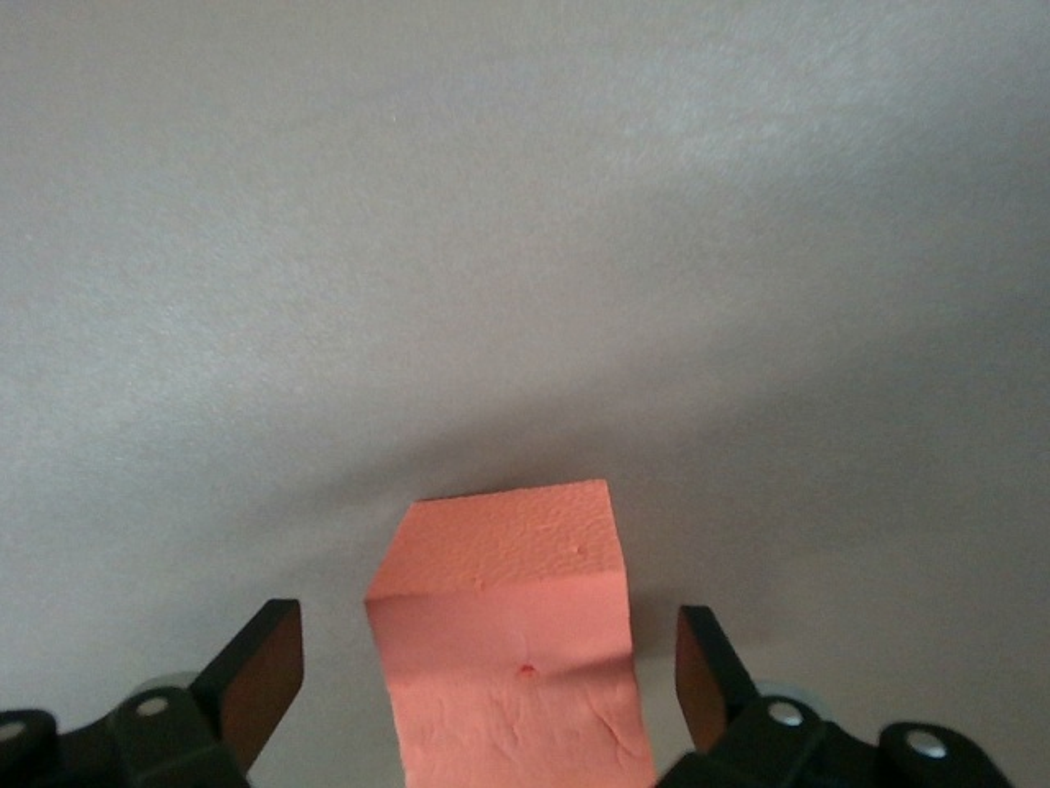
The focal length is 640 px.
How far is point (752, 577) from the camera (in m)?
0.191
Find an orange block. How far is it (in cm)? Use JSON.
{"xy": [497, 598], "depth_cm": 13.3}
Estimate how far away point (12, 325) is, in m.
0.187
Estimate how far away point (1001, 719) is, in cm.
19.6
